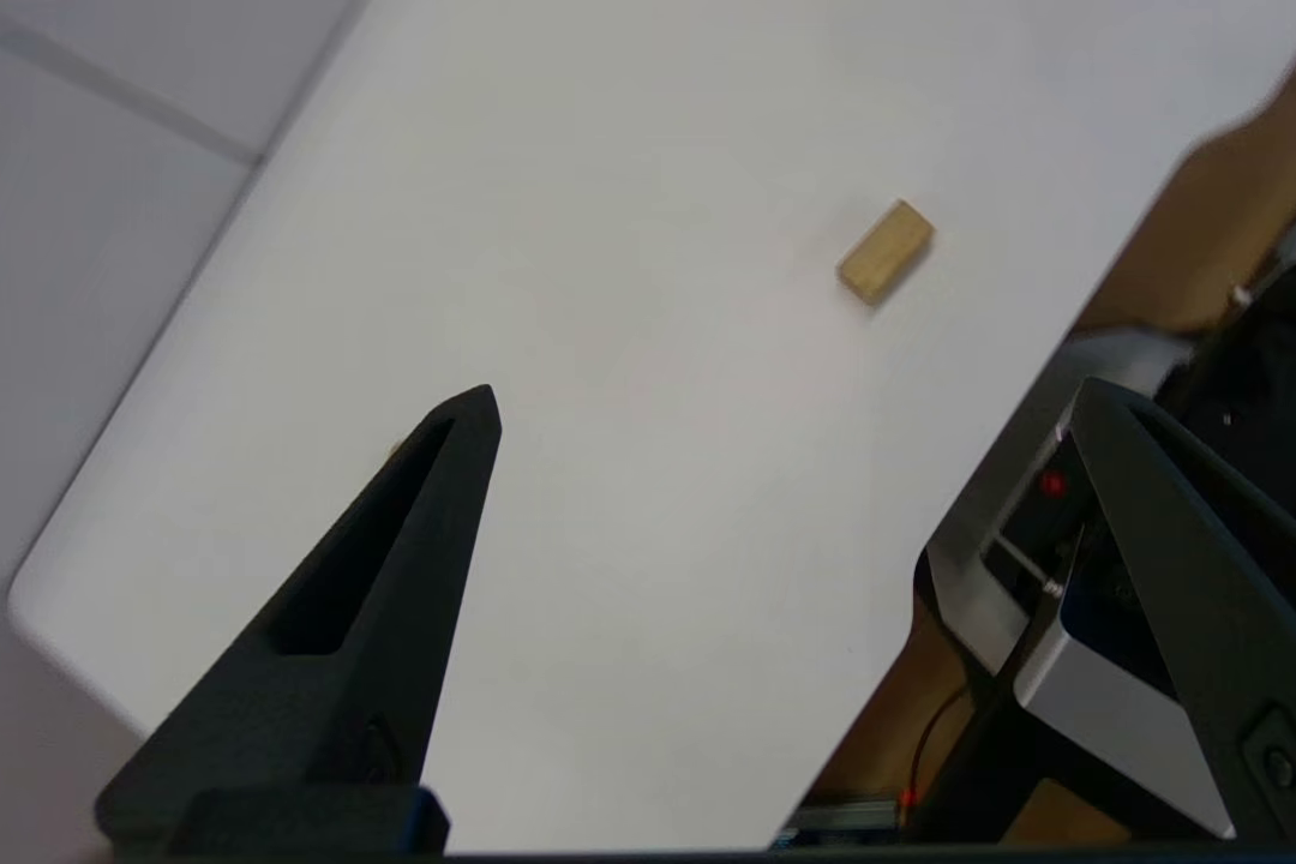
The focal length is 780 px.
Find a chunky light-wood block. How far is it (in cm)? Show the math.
Location: (880, 256)
Edge pixels: (852, 291), (918, 213)
Size in the image = √((918 - 852)² + (291 - 213)²) = 102 px
Real size ≈ 6.5 cm
Distance = focal length · real size / size in the image = 780 · 6.5 / 102 = 49.7 cm
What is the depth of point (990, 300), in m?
0.510
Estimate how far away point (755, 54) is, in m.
0.527
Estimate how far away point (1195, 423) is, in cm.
47.2
